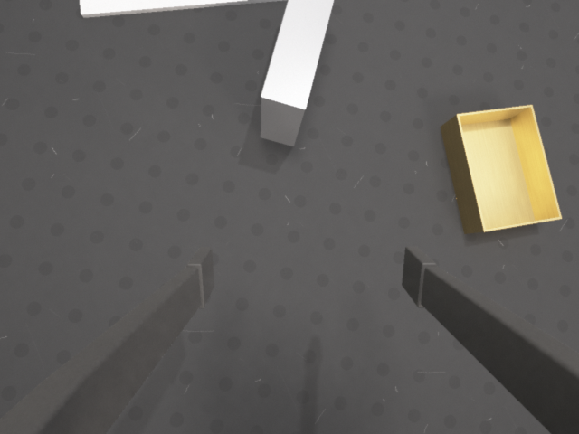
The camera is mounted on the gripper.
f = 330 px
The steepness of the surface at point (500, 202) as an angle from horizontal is 0°.
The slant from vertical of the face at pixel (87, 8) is 90°.
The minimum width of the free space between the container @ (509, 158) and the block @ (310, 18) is 5.1 inches.
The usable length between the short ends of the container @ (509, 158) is 4.0 inches.
